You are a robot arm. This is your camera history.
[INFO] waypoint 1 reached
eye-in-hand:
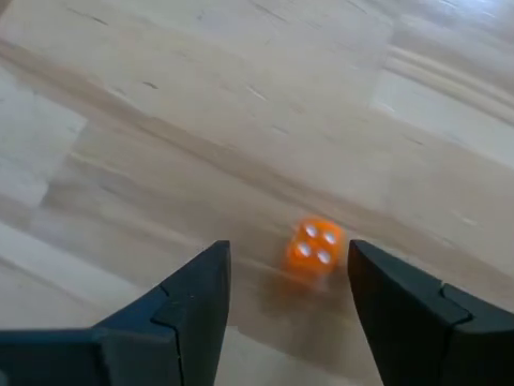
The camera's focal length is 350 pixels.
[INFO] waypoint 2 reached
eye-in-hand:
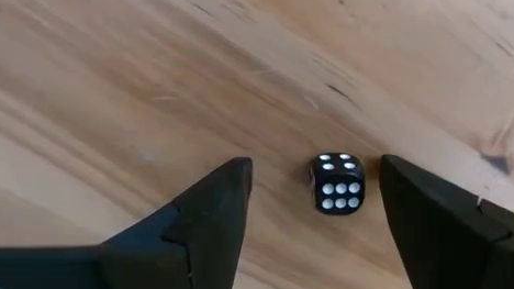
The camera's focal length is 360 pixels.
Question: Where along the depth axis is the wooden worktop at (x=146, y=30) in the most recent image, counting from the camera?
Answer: 9.4 cm

